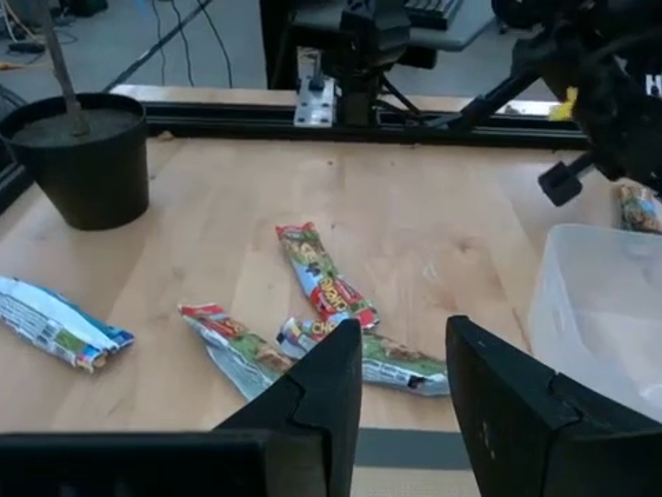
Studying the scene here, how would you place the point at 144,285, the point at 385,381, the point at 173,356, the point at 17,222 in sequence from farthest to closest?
1. the point at 17,222
2. the point at 144,285
3. the point at 173,356
4. the point at 385,381

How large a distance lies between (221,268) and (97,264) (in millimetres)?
110

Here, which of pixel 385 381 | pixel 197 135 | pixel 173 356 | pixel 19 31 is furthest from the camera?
pixel 19 31

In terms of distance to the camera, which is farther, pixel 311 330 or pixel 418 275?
pixel 418 275

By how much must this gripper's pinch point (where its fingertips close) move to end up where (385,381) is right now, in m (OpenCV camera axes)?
(0.021, 0.071, 0.196)

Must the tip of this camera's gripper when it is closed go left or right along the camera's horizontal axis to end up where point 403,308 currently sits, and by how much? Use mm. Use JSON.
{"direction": "right", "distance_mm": 44}

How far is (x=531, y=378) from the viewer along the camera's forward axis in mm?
70

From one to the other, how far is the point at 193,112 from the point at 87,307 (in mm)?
350

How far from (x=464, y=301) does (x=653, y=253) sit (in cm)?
14.8

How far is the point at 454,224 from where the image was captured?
1.515ft

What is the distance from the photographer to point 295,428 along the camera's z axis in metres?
0.058

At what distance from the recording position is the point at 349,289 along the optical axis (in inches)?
14.34

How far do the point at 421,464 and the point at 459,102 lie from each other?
1.898 ft

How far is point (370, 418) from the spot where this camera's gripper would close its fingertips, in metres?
0.207

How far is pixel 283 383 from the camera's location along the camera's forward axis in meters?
0.072

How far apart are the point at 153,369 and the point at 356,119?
0.411m

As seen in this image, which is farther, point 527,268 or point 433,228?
point 433,228

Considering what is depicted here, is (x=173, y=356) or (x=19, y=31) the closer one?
(x=173, y=356)

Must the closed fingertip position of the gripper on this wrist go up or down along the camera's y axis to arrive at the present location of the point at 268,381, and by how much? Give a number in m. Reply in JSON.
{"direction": "down", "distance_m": 0.066}

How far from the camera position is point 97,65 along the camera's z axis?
3.292 m

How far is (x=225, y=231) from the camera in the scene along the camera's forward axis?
0.449 metres

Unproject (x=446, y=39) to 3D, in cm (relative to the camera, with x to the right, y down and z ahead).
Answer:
(20.6, -37.4, 78.8)

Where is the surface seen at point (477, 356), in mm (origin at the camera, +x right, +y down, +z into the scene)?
(27, 20, 81)

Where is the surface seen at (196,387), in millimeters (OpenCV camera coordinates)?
(-92, 96, 313)

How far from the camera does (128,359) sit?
13.02 inches

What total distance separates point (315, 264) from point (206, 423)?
14.8 centimetres

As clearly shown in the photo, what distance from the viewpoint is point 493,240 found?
44.1 centimetres
